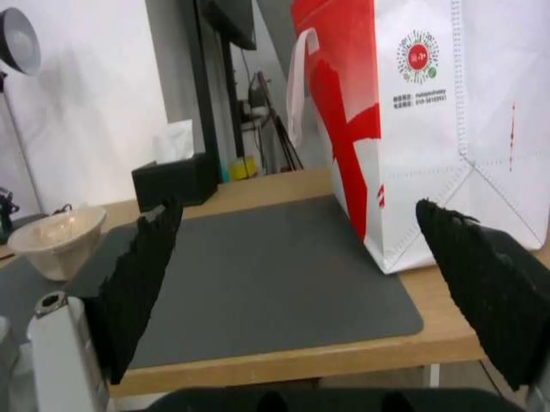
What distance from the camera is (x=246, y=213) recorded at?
650mm

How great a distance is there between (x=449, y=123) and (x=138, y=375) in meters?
0.415

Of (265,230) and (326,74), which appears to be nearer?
(326,74)

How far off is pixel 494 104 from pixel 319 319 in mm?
272

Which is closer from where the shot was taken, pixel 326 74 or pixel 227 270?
pixel 326 74

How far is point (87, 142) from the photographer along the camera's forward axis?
946 millimetres

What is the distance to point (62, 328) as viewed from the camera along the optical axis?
0.062 meters

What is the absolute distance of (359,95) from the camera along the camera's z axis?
0.337 m

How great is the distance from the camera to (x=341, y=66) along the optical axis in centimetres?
34.9

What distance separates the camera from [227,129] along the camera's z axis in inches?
55.40

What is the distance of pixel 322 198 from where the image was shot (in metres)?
0.642

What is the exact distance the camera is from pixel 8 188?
937mm

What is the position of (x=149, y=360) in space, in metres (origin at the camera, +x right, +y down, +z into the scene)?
(-0.147, 0.135, 0.320)

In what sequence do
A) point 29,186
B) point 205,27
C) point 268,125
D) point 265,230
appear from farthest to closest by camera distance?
point 268,125 → point 205,27 → point 29,186 → point 265,230

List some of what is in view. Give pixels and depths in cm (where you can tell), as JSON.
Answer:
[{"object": "bowl", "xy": [55, 241]}, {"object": "bag", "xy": [436, 114], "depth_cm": 31.8}]

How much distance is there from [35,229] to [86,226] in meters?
0.086

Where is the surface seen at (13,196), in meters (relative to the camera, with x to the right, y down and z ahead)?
(-0.907, -0.023, 0.948)

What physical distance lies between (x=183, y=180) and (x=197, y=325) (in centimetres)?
46.1
